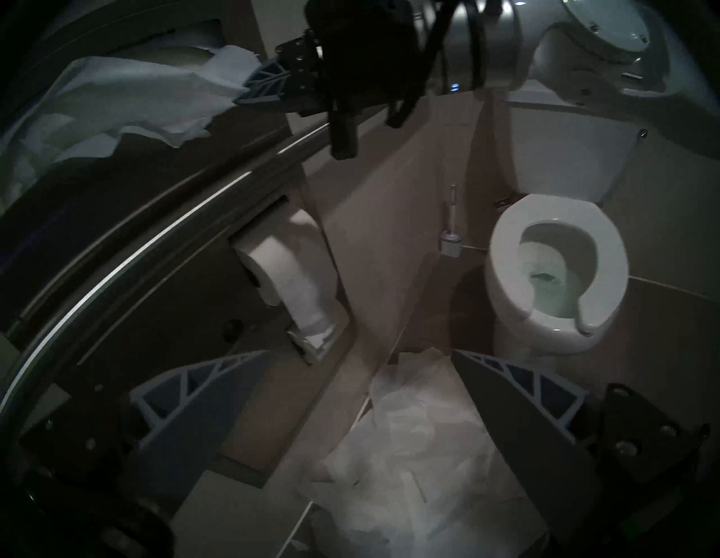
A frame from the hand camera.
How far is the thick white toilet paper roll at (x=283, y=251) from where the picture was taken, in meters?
The thick white toilet paper roll at (x=283, y=251) sits about 0.390 m away.
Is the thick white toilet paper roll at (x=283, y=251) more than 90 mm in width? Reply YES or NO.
YES
